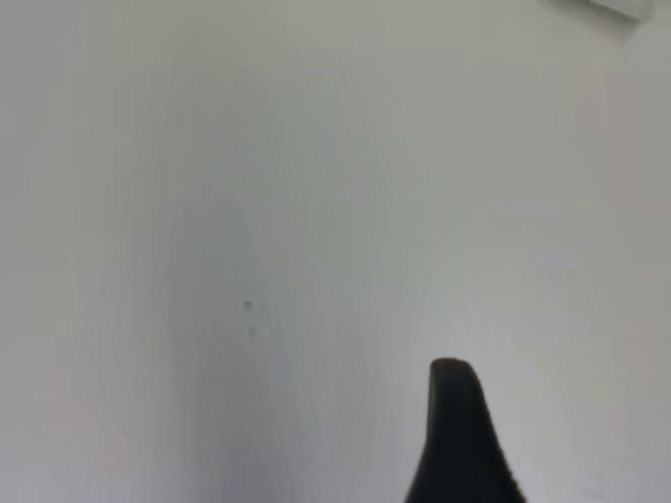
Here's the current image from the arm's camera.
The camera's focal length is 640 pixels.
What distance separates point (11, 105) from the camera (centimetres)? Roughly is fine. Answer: 51 centimetres.
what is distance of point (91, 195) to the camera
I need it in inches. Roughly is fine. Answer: 19 inches.
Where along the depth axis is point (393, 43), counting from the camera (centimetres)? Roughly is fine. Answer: 51 centimetres.
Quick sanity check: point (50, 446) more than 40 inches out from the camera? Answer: Nope.
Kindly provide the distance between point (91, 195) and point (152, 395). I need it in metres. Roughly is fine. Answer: 0.16 metres.
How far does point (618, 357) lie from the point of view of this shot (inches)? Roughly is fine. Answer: 17 inches.
